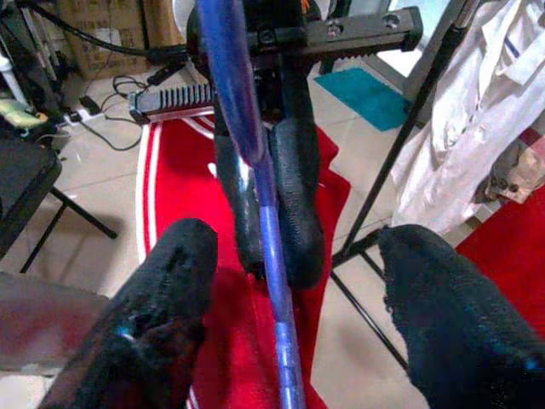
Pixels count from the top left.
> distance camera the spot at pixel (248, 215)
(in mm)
approx. 100 mm
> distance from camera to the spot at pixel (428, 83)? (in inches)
approx. 26.1 in
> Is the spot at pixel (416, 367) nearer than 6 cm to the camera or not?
no
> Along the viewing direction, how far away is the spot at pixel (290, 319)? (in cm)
approx. 9.0 cm
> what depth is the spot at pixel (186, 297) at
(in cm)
approx. 7.2 cm
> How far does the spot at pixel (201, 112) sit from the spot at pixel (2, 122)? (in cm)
approx. 138.5 cm
